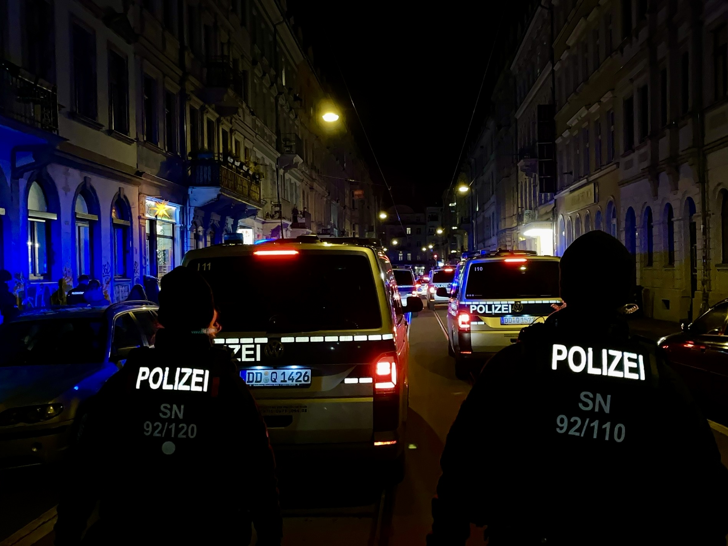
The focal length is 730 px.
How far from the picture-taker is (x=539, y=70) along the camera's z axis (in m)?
40.8

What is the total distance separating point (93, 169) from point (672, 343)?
15.2m

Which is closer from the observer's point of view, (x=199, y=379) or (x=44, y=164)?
(x=199, y=379)

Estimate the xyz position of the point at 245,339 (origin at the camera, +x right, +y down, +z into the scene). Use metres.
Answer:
(-0.93, 0.52, 5.67)

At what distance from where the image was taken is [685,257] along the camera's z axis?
2173 centimetres

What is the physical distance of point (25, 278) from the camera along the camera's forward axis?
620 inches

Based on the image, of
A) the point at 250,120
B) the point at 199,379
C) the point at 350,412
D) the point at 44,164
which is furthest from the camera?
the point at 250,120

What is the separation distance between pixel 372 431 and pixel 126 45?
61.8ft

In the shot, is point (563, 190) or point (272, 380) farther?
point (563, 190)

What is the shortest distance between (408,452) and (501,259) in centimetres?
513

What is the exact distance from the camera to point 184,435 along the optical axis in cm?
249

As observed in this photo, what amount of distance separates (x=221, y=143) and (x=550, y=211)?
61.5ft

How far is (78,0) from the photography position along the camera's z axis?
1828 cm

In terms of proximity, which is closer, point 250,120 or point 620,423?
point 620,423

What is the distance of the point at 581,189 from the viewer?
32416 millimetres

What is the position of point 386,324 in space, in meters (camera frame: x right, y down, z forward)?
(0.18, 0.40, 5.67)

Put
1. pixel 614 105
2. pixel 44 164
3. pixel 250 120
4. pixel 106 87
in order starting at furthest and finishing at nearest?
pixel 250 120 > pixel 614 105 > pixel 106 87 > pixel 44 164

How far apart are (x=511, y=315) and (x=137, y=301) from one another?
546 centimetres

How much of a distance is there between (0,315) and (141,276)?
10.1 meters

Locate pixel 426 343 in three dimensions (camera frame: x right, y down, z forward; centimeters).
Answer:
(152, 173, 1785)

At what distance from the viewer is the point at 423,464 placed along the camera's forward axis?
6803mm

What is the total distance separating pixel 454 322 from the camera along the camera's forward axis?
12.1 metres

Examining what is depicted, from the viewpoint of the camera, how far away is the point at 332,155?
6611 centimetres
